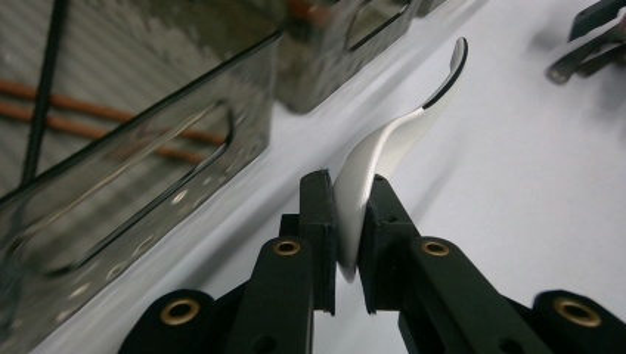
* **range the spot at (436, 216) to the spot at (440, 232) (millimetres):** 10
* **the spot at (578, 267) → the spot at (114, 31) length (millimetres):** 330
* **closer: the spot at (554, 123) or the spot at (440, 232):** spot at (440, 232)
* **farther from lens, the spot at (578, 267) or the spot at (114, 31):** spot at (114, 31)
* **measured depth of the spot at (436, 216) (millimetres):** 187
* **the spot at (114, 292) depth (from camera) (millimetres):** 139
